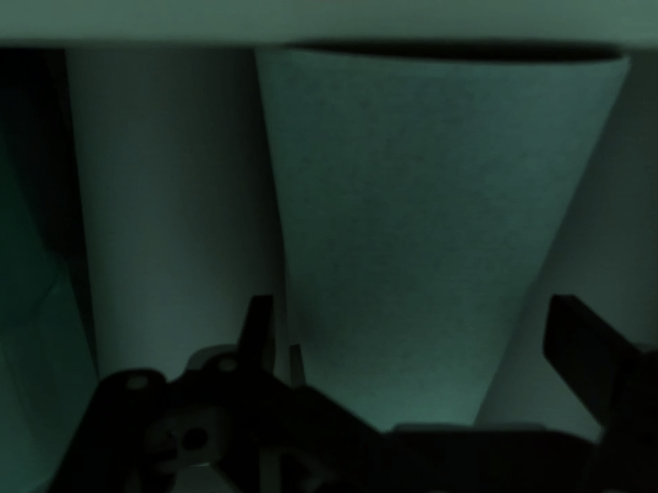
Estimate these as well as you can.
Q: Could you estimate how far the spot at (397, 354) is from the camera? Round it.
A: 0.14 m
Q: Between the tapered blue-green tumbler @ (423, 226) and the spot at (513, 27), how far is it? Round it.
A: 0.05 m
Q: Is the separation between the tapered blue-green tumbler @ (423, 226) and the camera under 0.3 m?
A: Yes
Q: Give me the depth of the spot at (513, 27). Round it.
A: 0.11 m
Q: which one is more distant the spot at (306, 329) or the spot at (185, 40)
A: The spot at (306, 329)
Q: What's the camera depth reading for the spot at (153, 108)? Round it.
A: 0.16 m
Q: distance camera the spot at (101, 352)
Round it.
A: 0.20 m
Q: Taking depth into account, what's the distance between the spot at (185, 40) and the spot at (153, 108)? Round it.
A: 0.06 m
